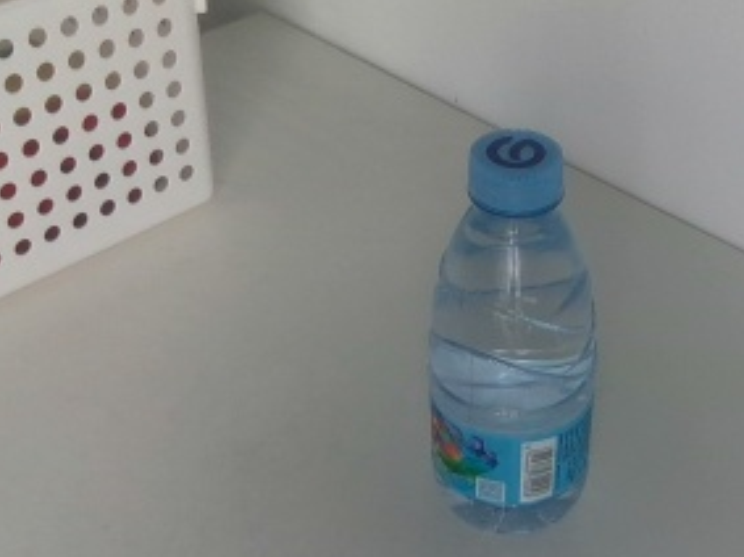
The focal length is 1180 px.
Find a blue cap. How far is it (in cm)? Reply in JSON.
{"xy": [513, 153], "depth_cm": 40.3}
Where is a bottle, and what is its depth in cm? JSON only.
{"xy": [513, 337], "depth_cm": 42.2}
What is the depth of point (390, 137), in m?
0.730
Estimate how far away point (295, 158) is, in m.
0.704
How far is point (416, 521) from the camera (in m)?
0.499
